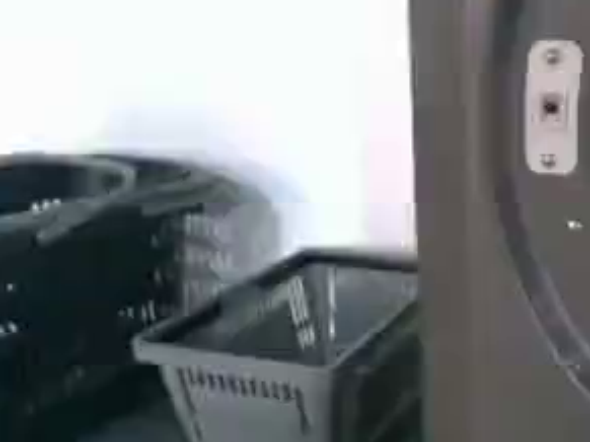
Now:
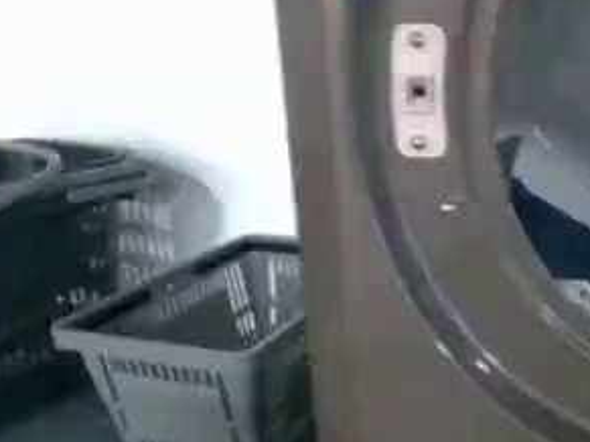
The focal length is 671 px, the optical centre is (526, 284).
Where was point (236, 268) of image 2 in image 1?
[298, 281]
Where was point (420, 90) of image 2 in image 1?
[553, 106]
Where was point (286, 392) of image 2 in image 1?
[358, 407]
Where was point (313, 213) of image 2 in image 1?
[436, 230]
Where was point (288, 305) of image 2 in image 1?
[351, 318]
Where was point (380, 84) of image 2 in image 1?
[514, 101]
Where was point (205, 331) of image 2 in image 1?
[271, 345]
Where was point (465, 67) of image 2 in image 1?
out of view
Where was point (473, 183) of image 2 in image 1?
out of view
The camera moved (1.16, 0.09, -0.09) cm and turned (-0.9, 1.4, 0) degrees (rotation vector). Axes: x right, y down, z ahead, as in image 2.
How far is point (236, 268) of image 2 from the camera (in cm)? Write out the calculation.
Match in image 1: (298, 281)
Lens distortion: small
Corrected for the turn = (298, 281) rotated by (0.9, -1.4, 0) degrees = (280, 270)
Parallax in x = 280 - 236 = 44 px
Pixels from centre = 280 - 526 = -246 px
Depth = (focal length · move right - pixels from centre · move ahead) / parallax = (671 · 1.16 - (-246) · (-0.09)) / 44 = (778.36 - 22.14) / 44 = 756.22 / 44 = 17.2 cm
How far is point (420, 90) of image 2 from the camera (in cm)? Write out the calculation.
Match in image 1: (553, 106)
Lens distortion: small
Corrected for the turn = (553, 106) rotated by (0.9, -1.4, 0) degrees = (537, 95)
Parallax in x = 537 - 420 = 117 px
Pixels from centre = 537 - 526 = 11 px
Depth = (focal length · move right - pixels from centre · move ahead) / parallax = (671 · 1.16 - 11 · (-0.09)) / 117 = (778.36 - (-0.99)) / 117 = 779.35 / 117 = 6.7 cm
